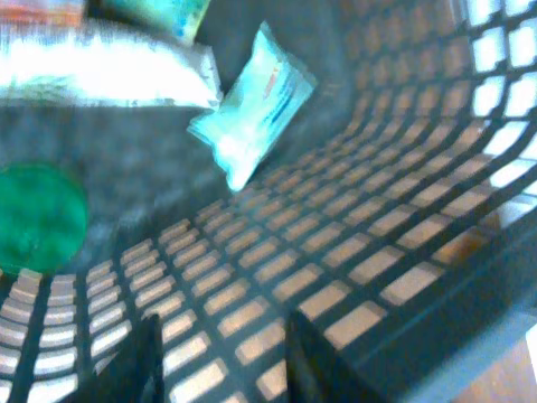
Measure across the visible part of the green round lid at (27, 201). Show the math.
True size ≈ 6.9 cm
Opposite edges: (27, 163), (27, 268)
Apparent size = 268 - 163 = 105 px
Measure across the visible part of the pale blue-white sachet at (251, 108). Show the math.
True size ≈ 6.0 cm
Opposite edges: (229, 92), (282, 131)
Apparent size = √((282 - 229)² + (131 - 92)²) = 66 px
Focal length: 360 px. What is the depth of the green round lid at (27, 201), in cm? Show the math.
Depth = focal length × true size / apparent size = 360 × 6.9 / 105 = 23.7 cm
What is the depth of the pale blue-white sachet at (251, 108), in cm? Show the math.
Depth = focal length × true size / apparent size = 360 × 6.0 / 66 = 32.7 cm
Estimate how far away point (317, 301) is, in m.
0.19
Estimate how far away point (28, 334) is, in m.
0.23
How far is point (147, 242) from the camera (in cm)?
32.2
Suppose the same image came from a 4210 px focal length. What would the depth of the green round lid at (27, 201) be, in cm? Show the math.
Depth = focal length × true size / apparent size = 4210 × 6.9 / 105 = 276.7 cm
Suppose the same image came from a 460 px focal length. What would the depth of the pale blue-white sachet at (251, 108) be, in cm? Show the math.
Depth = focal length × true size / apparent size = 460 × 6.0 / 66 = 41.8 cm
